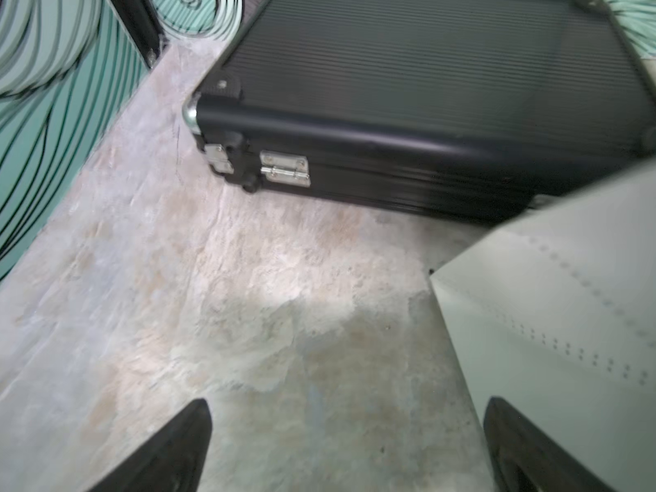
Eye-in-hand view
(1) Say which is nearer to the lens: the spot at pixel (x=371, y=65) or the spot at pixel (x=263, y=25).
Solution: The spot at pixel (x=371, y=65)
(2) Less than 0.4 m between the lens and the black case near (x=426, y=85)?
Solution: Yes
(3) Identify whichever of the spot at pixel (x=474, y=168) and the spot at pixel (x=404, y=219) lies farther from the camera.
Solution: The spot at pixel (x=404, y=219)
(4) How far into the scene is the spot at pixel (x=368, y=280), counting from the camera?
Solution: About 0.176 m
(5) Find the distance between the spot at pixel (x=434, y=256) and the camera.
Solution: About 0.179 m
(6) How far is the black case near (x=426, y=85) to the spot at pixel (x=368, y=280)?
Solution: About 0.123 m
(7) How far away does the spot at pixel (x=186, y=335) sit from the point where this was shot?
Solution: About 0.170 m
